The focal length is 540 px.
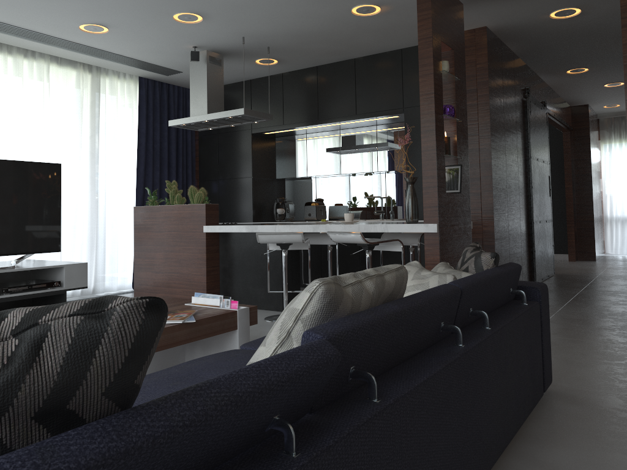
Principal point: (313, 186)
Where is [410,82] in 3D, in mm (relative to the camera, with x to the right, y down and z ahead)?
(998, -1075, 5564)

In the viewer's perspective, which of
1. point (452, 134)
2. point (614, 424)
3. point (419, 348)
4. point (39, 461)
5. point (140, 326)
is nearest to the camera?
point (39, 461)

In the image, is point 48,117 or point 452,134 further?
point 48,117

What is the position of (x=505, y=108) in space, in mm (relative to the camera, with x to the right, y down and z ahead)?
(1931, -793, 5441)

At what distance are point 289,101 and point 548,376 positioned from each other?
4590mm

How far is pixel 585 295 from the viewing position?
17.2 ft

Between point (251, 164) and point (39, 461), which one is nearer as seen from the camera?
point (39, 461)

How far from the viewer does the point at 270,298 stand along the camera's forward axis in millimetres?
4789

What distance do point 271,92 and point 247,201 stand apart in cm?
138

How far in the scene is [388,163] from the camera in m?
6.20

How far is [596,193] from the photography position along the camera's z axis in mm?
9177

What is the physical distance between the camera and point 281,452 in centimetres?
90

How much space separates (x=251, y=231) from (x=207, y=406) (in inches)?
155

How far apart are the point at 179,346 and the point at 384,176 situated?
389 centimetres

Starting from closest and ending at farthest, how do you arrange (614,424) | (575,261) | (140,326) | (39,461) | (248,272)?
(39,461) → (140,326) → (614,424) → (248,272) → (575,261)

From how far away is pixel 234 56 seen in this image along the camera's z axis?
580 centimetres

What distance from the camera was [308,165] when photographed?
268 inches

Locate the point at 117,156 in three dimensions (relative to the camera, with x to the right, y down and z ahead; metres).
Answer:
(-2.27, -0.35, 6.27)

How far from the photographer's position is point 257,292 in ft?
16.0

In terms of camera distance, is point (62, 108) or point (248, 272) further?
point (62, 108)

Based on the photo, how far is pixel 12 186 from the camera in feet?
13.1

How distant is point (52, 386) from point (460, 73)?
4.14 m

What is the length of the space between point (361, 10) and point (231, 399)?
4200 millimetres
